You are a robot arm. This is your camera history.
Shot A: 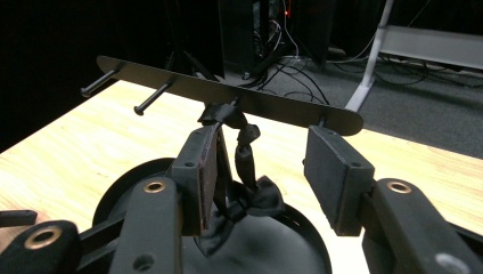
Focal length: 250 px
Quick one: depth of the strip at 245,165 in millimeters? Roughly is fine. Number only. 206
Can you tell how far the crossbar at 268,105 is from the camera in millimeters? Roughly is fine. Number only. 183
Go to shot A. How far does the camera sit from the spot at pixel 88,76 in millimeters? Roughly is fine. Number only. 1142
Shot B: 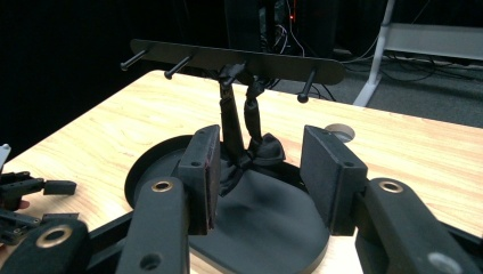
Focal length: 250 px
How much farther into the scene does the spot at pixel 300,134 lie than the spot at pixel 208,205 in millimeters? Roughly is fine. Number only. 344
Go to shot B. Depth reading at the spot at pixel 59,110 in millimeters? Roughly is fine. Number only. 1066
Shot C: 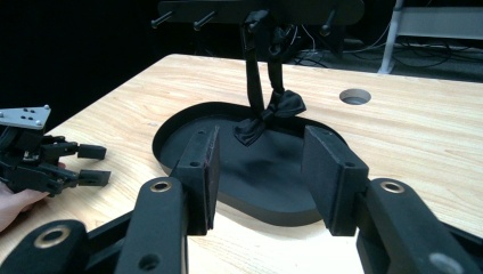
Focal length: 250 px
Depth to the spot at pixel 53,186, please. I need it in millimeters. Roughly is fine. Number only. 319
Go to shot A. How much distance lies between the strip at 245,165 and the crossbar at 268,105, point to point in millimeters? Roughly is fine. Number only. 55
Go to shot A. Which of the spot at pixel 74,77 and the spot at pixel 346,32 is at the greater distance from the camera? spot at pixel 346,32
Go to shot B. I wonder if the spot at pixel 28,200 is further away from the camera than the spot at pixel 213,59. yes
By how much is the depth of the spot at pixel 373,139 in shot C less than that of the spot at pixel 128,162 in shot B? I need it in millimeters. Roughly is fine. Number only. 94
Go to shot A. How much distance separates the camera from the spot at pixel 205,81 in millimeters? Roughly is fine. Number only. 194
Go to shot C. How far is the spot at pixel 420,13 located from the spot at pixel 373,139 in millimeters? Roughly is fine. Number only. 1390
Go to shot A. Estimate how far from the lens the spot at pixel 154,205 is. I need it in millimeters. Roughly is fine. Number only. 61
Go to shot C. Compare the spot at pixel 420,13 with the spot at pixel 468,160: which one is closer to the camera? spot at pixel 468,160
